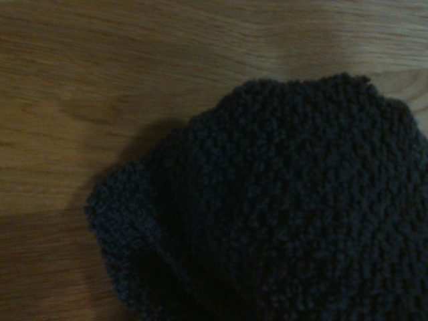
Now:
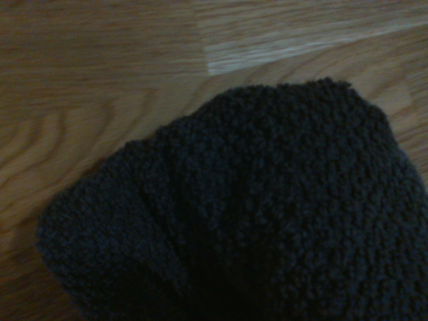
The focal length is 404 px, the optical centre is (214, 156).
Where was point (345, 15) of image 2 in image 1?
out of view
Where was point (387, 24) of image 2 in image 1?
out of view
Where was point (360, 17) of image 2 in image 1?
out of view
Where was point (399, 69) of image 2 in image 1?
out of view
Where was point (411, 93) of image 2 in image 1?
out of view
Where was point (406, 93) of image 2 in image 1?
out of view
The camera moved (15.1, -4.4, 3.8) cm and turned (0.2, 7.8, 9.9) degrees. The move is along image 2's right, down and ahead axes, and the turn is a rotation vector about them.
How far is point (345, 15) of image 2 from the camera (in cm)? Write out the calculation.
In image 1: out of view, so can't triangulate
Depth by eye ≈ 20.8 cm
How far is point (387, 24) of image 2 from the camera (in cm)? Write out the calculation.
In image 1: out of view, so can't triangulate
Depth by eye ≈ 21.1 cm
